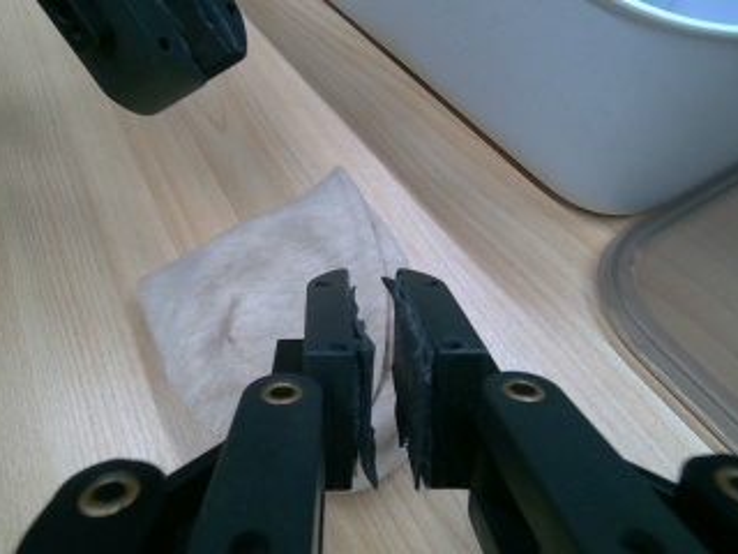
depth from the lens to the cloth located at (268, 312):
14.7 cm
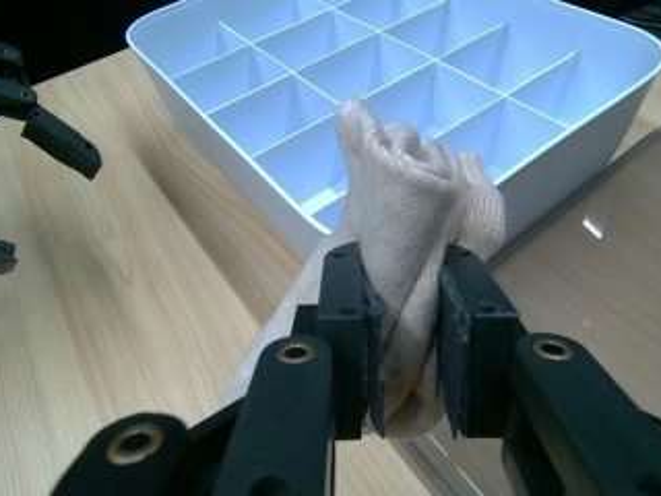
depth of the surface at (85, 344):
27.3 cm
